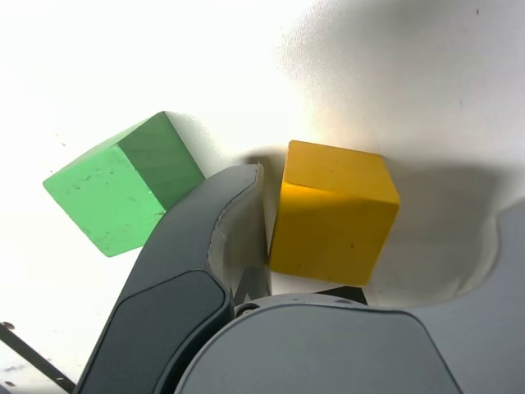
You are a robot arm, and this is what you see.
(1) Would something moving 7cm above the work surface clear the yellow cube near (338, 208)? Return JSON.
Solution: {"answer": true}
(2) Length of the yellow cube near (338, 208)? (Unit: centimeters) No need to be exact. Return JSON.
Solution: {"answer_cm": 5}
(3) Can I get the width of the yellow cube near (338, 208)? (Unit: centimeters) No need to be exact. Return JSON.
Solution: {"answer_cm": 4}
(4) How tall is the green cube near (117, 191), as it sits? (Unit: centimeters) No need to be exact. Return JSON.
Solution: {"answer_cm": 4}
